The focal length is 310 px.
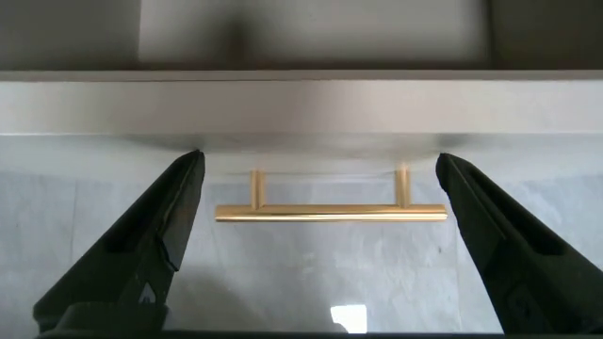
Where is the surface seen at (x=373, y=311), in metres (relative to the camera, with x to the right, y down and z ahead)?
(0.150, 0.283, 0.609)

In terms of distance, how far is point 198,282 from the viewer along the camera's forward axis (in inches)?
23.34

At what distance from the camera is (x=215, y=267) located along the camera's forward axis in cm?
59.1

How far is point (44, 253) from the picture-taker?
61.8cm

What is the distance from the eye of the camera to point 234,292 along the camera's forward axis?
59.1 centimetres

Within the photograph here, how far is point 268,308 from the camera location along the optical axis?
603 millimetres

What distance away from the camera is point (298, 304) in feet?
1.971

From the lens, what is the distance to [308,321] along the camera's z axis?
62.8cm

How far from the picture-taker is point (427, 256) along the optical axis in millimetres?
539

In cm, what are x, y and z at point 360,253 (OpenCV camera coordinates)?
(11.0, 15.0, 54.6)

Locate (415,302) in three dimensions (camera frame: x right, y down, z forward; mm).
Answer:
(217, 248, 566)

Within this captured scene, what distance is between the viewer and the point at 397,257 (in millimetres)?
542

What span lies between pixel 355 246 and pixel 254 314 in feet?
0.805
